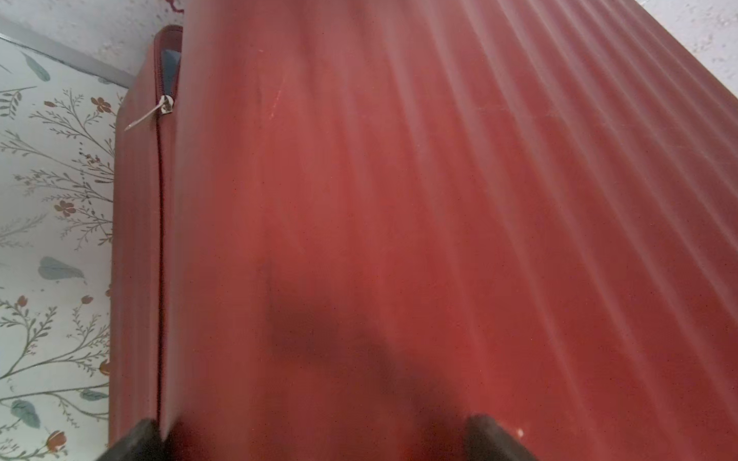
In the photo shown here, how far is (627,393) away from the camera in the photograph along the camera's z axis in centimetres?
12.6

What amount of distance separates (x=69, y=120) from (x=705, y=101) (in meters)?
0.48

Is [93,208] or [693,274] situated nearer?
[693,274]

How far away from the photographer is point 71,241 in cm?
25.3

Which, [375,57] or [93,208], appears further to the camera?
[93,208]

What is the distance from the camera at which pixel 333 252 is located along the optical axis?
110mm

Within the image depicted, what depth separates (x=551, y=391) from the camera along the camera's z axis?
122mm

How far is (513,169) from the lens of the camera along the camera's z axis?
150 mm

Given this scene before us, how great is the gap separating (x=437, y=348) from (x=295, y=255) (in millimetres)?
54

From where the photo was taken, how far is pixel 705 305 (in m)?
0.15

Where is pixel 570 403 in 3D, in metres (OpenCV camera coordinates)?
(0.065, 0.054, 0.122)

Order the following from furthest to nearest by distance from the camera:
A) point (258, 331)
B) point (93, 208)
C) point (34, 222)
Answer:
point (93, 208)
point (34, 222)
point (258, 331)

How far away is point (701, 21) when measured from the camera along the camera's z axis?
1.784 ft

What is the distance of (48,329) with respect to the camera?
22.0cm

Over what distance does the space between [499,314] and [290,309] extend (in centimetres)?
7.2

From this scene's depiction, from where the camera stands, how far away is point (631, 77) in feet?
0.71

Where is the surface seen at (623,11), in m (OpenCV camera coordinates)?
(0.170, -0.139, 0.265)

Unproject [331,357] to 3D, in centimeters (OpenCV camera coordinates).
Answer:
(-1.2, 3.6, 10.2)

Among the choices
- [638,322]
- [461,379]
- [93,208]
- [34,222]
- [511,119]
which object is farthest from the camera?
[93,208]

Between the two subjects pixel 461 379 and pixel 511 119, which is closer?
pixel 461 379

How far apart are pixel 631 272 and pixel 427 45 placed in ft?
0.39

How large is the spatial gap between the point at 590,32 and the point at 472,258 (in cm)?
18.3

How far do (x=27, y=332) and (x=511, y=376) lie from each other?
11.82 inches
